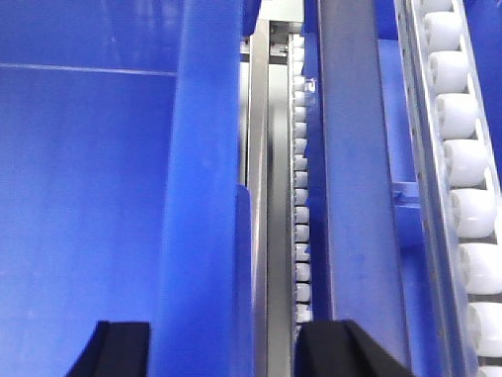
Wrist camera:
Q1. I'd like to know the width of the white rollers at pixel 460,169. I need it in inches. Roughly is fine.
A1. About 1 in, judging by the image.

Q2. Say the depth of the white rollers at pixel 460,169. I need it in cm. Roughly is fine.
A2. 30 cm or so.

